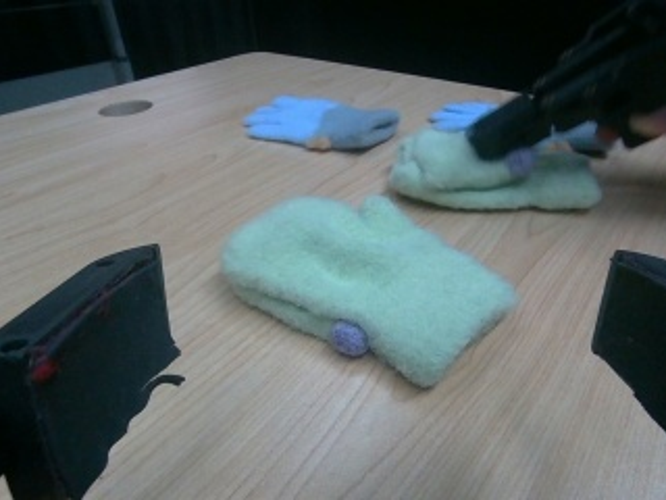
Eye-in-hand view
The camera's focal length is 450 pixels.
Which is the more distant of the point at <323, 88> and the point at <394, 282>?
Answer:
the point at <323, 88>
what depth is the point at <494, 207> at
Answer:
approx. 0.253 m
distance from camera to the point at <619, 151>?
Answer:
approx. 0.323 m
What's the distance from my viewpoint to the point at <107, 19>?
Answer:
approx. 1.448 m
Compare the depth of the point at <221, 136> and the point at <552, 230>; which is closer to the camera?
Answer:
the point at <552, 230>
